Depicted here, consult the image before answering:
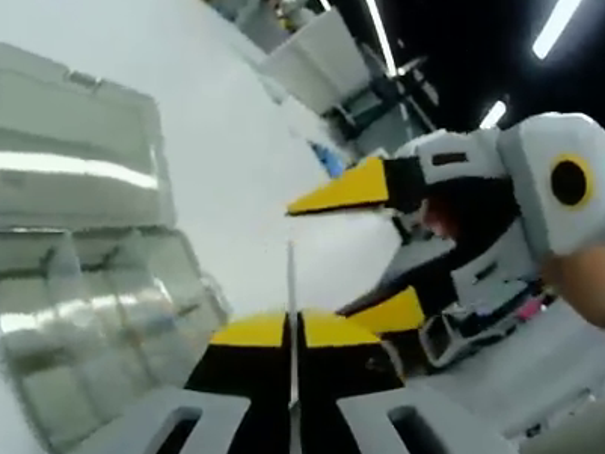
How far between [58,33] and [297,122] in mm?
958

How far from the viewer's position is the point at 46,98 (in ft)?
0.50

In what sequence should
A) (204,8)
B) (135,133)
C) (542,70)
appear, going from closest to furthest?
(135,133), (204,8), (542,70)

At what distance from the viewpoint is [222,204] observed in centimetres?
41.1

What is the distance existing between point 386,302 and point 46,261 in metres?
0.20

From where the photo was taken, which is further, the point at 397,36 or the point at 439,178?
the point at 397,36

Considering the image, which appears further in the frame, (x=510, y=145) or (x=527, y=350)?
(x=527, y=350)

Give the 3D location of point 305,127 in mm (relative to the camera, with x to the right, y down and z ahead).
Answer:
(14, -389, 1215)

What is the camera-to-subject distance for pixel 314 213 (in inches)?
5.80

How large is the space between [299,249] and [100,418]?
1.394 ft

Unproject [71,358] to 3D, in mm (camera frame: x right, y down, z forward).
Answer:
(-139, 90, 150)

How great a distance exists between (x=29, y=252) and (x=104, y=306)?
0.07 meters

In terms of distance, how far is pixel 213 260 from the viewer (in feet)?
1.10

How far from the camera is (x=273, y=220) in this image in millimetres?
518

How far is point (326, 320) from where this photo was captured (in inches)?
4.12

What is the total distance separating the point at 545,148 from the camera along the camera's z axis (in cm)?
12.6

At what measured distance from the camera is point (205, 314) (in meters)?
0.23
